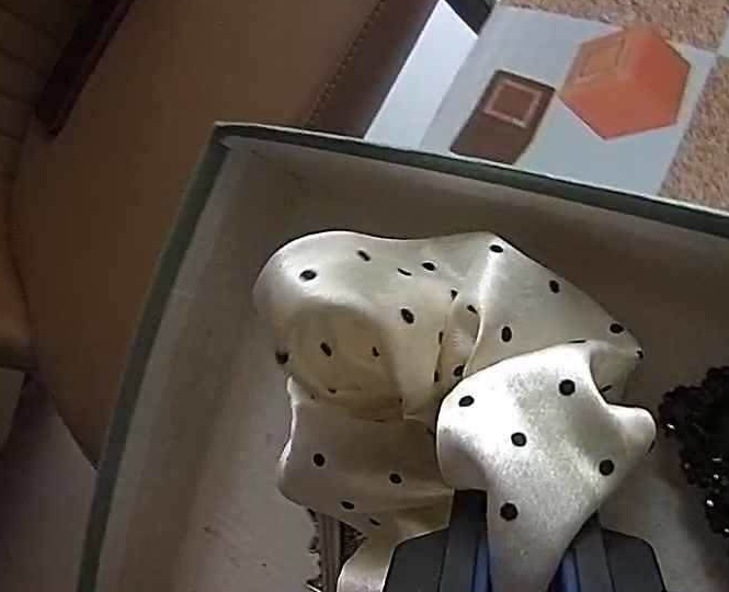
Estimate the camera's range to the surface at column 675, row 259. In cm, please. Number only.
11.2
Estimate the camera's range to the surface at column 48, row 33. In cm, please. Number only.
64.6
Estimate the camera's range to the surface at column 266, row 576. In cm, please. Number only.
17.0
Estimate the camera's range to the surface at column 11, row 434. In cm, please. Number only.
137.7
